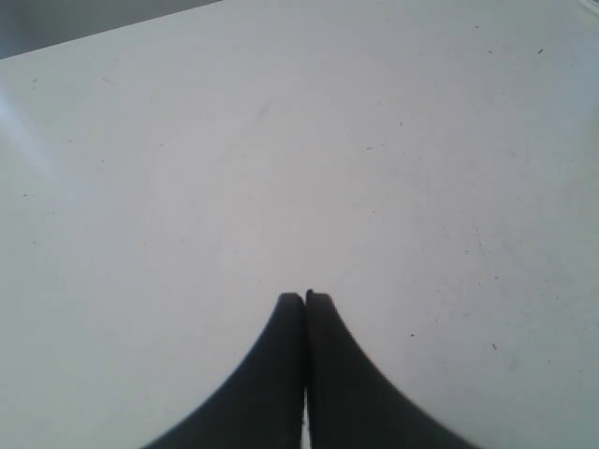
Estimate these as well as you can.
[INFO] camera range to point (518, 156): 323 millimeters
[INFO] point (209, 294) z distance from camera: 282 millimeters
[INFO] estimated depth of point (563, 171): 304 millimeters
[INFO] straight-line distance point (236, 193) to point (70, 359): 153 millimeters
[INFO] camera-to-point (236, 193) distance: 350 millimeters
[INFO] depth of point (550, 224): 275 millimeters
